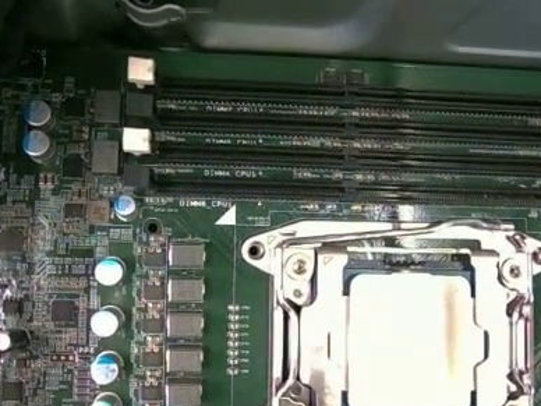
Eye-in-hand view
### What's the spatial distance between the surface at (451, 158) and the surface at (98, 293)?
I get 5 inches.

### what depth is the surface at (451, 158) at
7 inches or so.

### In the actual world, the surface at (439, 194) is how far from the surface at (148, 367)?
~4 inches

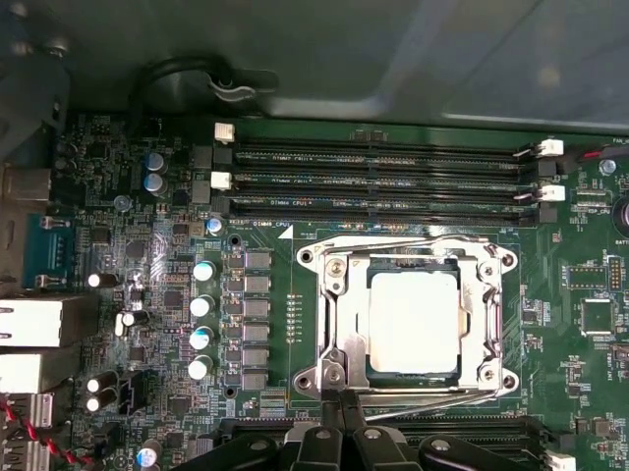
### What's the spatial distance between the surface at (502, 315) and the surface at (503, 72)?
I get 4 inches.

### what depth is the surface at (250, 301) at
7 inches or so.

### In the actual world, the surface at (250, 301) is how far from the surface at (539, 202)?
~5 inches

